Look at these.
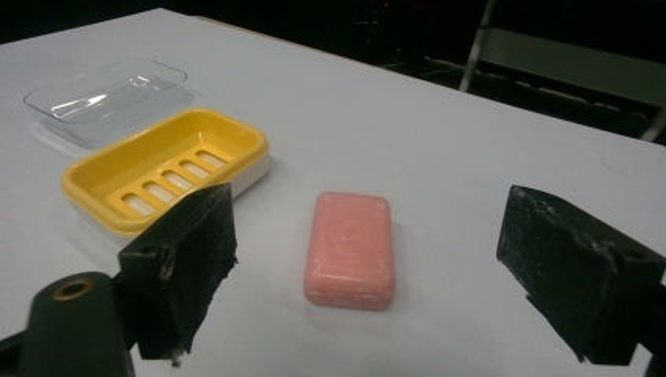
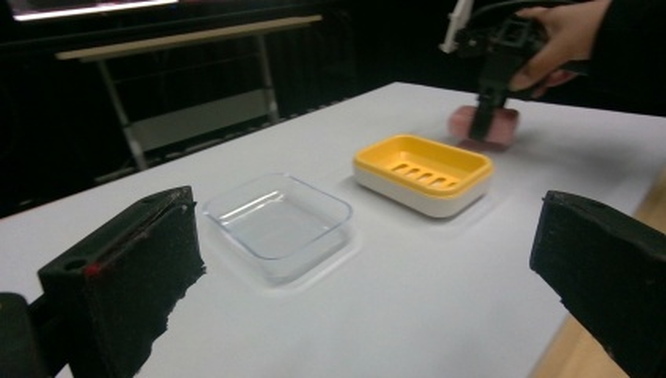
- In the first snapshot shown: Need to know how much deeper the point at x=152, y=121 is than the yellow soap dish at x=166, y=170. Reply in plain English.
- The front-to-back separation from the yellow soap dish at x=166, y=170 back to the point at x=152, y=121 is 7.4 cm.
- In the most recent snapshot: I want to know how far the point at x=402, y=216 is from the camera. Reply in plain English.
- Seen from the camera, the point at x=402, y=216 lies at a depth of 33.3 cm.
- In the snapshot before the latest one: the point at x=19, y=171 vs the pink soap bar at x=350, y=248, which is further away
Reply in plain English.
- Between the point at x=19, y=171 and the pink soap bar at x=350, y=248, the greater distance from the camera belongs to the point at x=19, y=171.
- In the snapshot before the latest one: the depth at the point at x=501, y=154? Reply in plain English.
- The point at x=501, y=154 appears at a camera distance of 34.0 cm.
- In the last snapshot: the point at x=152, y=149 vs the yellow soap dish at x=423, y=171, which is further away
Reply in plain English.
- Seen from the camera, of the point at x=152, y=149 and the yellow soap dish at x=423, y=171 the further one is the point at x=152, y=149.
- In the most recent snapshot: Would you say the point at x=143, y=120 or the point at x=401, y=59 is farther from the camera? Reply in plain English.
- Between the point at x=143, y=120 and the point at x=401, y=59, the object deeper in the scene is the point at x=143, y=120.
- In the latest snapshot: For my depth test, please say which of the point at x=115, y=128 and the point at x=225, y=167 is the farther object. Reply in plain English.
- Between the point at x=115, y=128 and the point at x=225, y=167, the greater distance from the camera belongs to the point at x=115, y=128.
